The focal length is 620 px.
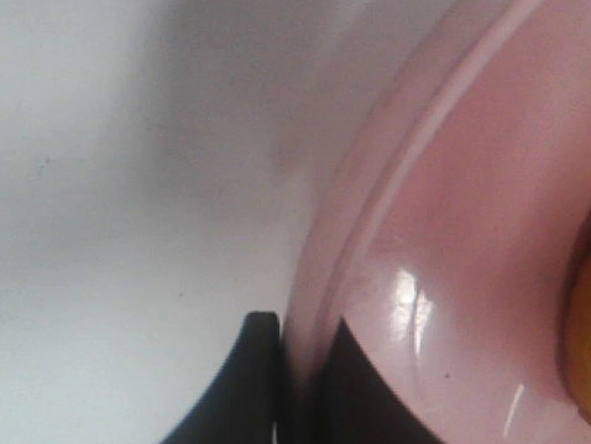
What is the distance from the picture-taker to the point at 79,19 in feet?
0.43

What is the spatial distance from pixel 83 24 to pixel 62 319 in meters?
0.07

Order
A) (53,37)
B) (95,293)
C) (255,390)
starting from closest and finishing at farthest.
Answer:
(255,390) → (53,37) → (95,293)

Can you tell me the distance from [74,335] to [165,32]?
7.9 cm

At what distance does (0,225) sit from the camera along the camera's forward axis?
14.1 cm

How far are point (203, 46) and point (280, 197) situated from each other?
1.78 inches

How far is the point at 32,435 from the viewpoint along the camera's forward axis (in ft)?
0.54

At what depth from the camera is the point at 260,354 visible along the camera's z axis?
0.10 m

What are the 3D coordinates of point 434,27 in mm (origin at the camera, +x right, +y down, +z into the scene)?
(38, -53, 166)

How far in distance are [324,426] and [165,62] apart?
0.09m

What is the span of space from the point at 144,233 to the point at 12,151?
0.118 ft

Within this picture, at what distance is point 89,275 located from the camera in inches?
6.04

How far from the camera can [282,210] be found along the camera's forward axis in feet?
0.56

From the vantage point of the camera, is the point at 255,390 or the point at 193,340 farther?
the point at 193,340

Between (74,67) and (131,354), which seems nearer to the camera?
(74,67)

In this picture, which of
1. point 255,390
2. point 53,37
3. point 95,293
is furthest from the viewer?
point 95,293

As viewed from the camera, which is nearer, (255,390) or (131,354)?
(255,390)

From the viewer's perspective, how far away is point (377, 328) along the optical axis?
0.12 m

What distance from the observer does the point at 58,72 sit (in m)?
0.13

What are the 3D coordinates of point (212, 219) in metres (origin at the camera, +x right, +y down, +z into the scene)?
(-0.022, -0.001, 0.161)

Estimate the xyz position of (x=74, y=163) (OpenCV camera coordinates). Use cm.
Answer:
(-5.1, -1.3, 14.2)

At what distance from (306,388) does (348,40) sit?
0.306 ft

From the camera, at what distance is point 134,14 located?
135 mm
